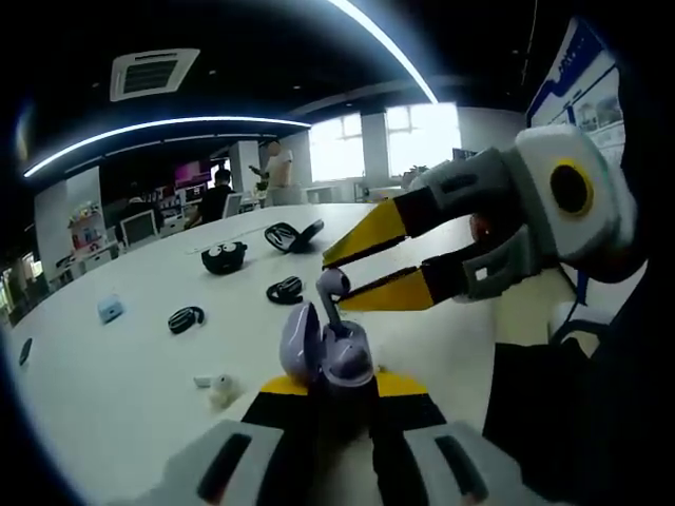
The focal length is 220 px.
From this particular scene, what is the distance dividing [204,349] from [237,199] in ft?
7.956

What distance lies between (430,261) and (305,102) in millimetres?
5031

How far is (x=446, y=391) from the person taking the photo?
0.103m

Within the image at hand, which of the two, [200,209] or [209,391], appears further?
[200,209]

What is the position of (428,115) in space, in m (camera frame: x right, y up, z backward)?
(1.787, 3.131, -3.590)

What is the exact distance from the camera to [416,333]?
0.156m

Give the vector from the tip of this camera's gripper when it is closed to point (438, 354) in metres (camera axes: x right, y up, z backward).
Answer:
(0.067, -0.009, -0.007)

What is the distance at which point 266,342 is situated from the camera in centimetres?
15.9

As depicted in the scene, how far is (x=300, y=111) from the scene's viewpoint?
4067 mm

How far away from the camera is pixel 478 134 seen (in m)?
3.236

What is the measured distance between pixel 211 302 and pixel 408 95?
494.8cm

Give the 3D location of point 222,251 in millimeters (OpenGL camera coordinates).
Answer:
(-181, 22, -300)

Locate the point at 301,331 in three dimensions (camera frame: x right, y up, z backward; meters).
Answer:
(-0.017, -0.026, -0.086)

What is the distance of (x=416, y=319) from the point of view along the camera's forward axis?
171 millimetres

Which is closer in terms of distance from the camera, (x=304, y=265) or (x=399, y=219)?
(x=399, y=219)

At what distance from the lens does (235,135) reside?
15.011 ft

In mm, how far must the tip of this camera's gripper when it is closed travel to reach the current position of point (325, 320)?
59

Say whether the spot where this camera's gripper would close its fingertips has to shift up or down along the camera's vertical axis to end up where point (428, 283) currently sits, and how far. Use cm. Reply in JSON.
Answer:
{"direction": "up", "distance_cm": 4.2}

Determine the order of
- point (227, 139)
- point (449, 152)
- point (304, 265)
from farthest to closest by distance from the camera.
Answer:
point (227, 139) > point (449, 152) > point (304, 265)

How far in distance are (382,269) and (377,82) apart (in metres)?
4.343

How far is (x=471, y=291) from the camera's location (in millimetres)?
105

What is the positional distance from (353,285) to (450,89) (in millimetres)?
4647

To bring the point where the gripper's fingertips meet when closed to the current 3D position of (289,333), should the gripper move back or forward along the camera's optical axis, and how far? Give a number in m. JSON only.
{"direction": "back", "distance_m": 0.039}

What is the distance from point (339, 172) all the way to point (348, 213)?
482.7 cm

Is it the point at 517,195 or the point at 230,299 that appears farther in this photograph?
the point at 230,299

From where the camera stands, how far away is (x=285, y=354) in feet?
0.263

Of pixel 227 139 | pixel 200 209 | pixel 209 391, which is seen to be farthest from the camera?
pixel 227 139
